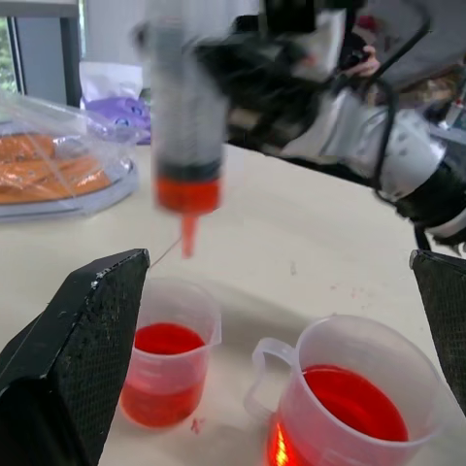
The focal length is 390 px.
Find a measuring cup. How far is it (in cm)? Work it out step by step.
Pixel: (162, 388)
Endpoints: (158, 426), (189, 282)
Size in the image = sqrt((189 - 158)^2 + (426 - 282)^2) = 147 px
Real size ≈ 10.6 cm
Depth = focal length * real size / size in the image = 390 * 10.6 / 147 = 28.1 cm
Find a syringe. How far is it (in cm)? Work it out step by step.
Pixel: (188, 106)
Endpoints: (151, 128), (224, 128)
Size in the image = 224 - 151 = 73 px
Real size ≈ 3.7 cm
Depth = focal length * real size / size in the image = 390 * 3.7 / 73 = 19.8 cm
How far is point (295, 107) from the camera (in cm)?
20.8
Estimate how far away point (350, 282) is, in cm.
46.2
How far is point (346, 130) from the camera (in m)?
0.267
